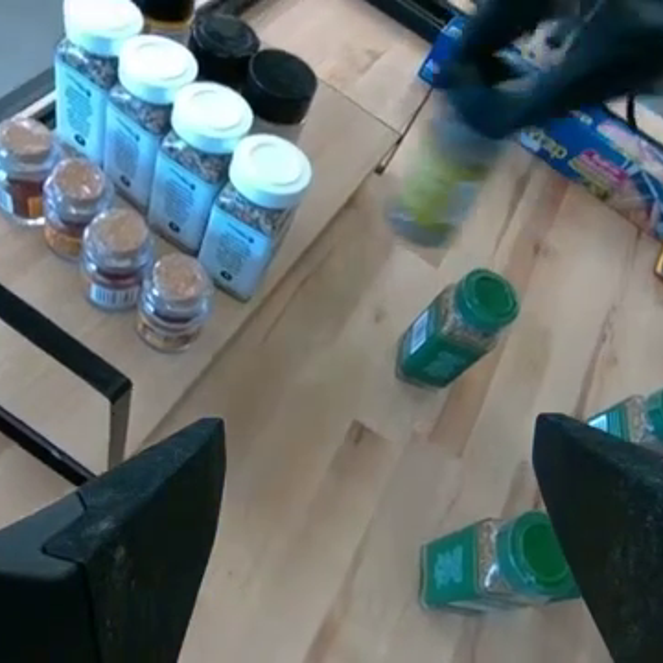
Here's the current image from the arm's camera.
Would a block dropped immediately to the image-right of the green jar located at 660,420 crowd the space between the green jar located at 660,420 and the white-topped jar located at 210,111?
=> no
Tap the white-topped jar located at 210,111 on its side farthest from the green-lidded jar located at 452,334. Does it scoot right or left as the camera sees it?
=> right
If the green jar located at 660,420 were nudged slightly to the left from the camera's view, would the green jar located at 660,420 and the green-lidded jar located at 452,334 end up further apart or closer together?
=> closer together
